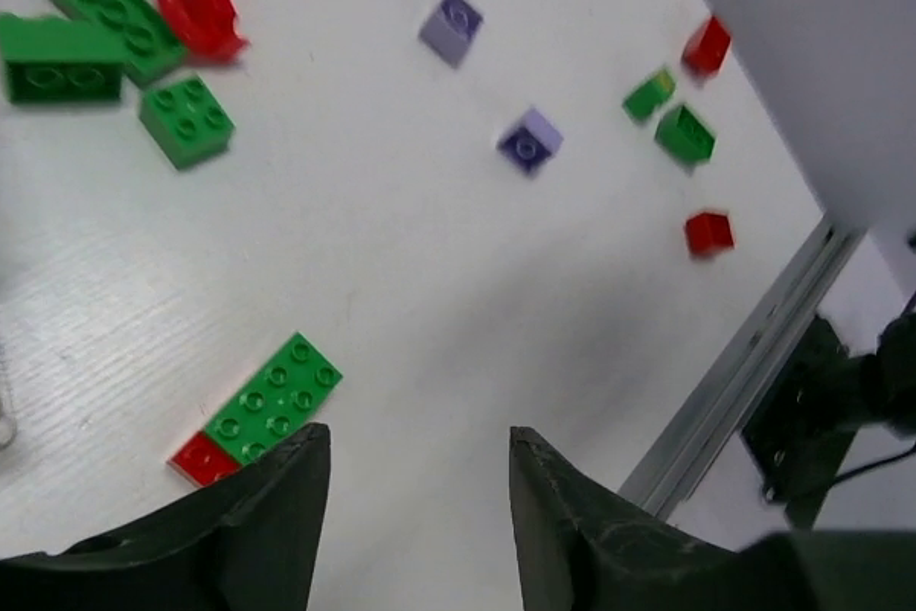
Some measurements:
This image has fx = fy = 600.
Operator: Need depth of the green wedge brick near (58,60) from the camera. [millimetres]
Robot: 253 millimeters
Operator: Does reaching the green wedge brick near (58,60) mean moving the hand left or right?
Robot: left
